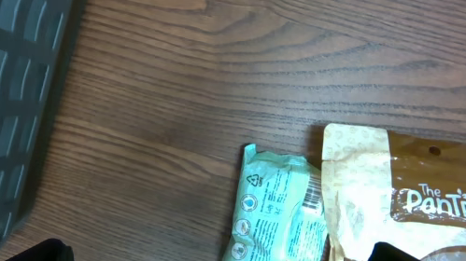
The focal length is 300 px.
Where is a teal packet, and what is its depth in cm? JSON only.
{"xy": [274, 253], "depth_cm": 22.6}
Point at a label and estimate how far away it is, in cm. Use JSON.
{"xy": [445, 191], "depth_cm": 19.6}
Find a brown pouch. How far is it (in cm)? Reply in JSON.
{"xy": [418, 191], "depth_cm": 19.7}
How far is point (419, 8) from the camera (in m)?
0.232
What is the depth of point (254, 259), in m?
0.224
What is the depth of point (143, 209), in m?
0.259
